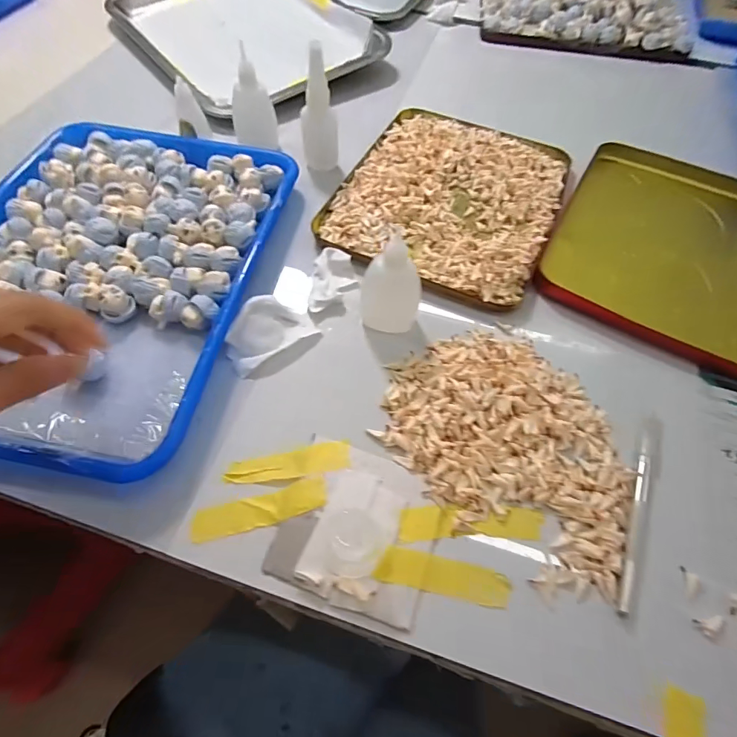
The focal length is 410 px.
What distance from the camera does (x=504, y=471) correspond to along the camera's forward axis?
0.917 ft

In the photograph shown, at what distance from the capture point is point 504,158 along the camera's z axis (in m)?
0.433

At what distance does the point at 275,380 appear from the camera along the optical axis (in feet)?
1.044

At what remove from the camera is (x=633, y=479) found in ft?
0.911

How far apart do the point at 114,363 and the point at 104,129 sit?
0.866 feet

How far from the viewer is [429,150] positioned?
0.442 meters

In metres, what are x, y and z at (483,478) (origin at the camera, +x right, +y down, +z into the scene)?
(0.077, 0.073, 0.277)

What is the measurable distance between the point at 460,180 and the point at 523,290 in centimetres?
15.4

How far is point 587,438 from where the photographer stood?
0.293 m

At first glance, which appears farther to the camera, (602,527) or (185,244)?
(185,244)

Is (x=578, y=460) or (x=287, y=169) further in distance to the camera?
(x=287, y=169)

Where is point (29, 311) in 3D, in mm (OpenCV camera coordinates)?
(-166, -28, 203)

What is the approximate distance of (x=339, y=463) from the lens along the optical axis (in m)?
0.277

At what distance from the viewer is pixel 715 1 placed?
68.5 cm

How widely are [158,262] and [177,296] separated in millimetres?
40

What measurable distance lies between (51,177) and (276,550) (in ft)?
1.231

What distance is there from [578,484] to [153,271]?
0.349 metres

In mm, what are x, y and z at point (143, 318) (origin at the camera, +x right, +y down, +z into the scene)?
(-178, -40, 328)

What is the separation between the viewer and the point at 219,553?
9.96 inches

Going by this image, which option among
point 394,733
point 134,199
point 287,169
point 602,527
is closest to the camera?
point 602,527

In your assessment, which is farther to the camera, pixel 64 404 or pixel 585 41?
pixel 585 41

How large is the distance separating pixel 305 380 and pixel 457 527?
151 millimetres

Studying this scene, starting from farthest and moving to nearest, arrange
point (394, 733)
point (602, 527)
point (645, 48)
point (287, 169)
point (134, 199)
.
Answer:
point (645, 48) → point (287, 169) → point (134, 199) → point (394, 733) → point (602, 527)
